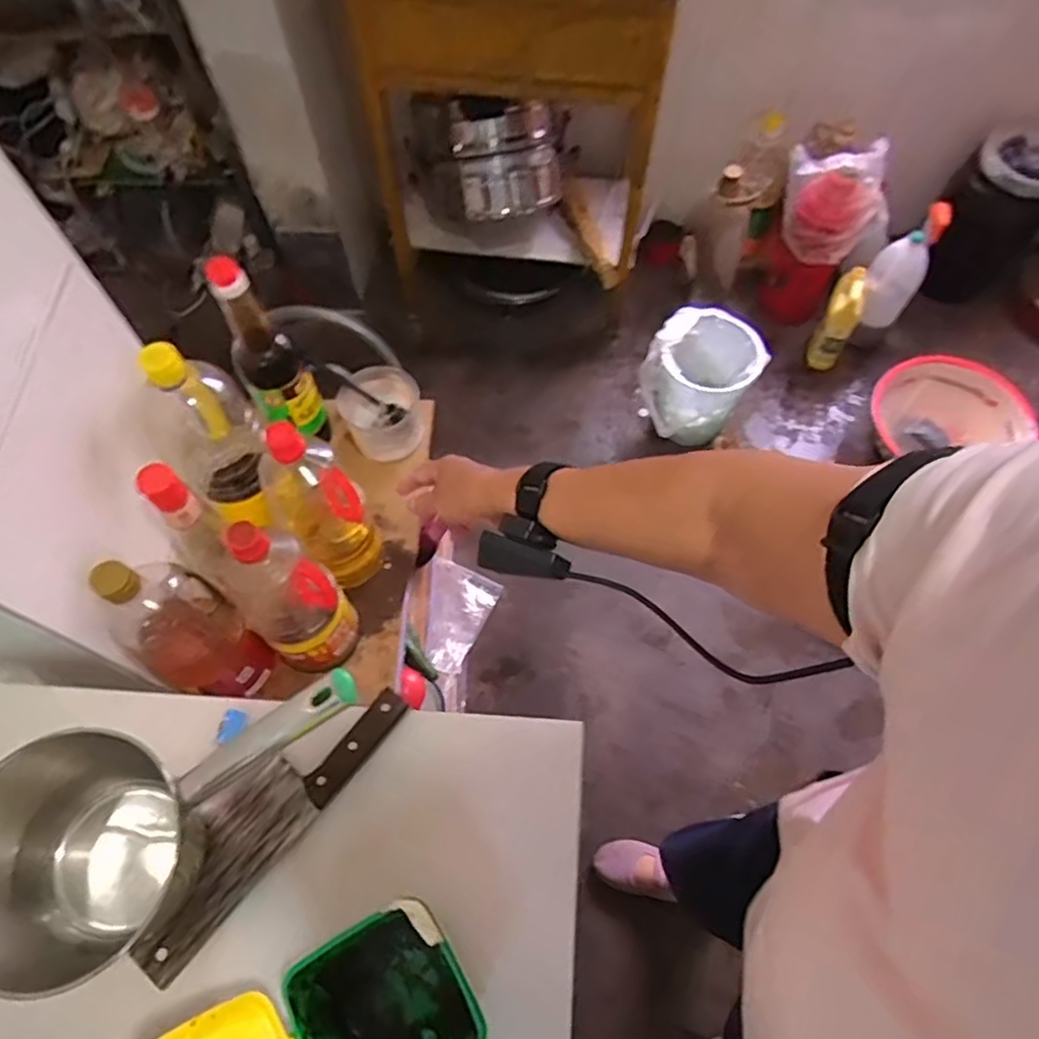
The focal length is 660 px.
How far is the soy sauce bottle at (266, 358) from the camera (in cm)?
77.4
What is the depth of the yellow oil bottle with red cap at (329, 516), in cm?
71.6
